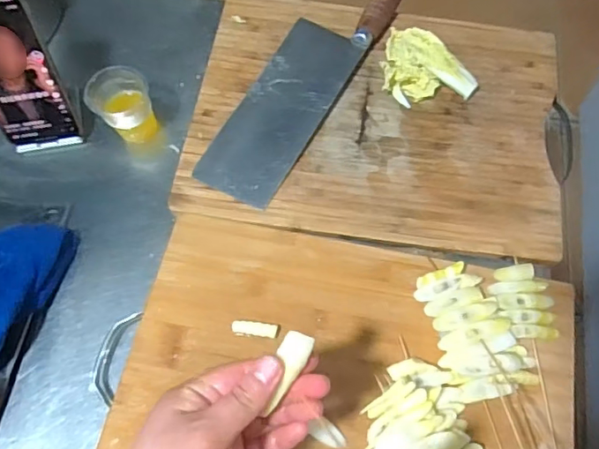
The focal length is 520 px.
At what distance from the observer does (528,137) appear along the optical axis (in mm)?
551

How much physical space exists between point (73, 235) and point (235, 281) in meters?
0.179

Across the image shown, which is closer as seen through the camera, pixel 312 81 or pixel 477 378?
pixel 477 378

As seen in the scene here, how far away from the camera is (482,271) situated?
19.11 inches

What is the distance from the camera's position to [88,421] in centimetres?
48.5

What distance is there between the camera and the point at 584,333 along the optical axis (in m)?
1.221

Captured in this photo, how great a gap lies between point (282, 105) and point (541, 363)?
0.368 metres

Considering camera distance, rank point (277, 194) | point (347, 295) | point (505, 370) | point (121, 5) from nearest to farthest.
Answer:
point (505, 370)
point (347, 295)
point (277, 194)
point (121, 5)

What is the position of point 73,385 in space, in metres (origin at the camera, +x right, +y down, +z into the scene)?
(-0.205, 0.147, 0.496)

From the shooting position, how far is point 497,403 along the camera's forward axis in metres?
0.441

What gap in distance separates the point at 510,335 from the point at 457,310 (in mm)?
49

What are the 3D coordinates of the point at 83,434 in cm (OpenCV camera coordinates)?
(-19.0, 18.6, 48.1)

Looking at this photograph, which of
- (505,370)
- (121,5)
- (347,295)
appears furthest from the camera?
(121,5)

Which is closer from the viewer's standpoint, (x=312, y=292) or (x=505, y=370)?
(x=505, y=370)

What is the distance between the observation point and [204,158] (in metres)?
0.555

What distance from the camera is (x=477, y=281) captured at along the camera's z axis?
476mm

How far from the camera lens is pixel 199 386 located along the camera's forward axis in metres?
0.314

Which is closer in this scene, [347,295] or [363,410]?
[363,410]

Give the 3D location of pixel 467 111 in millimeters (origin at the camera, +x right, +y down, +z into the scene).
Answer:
(191, -128, 575)

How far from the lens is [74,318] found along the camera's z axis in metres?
0.519

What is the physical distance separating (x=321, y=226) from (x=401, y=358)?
15.1cm

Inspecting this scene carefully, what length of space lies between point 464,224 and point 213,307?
260 mm

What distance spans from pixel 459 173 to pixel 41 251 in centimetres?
42.0
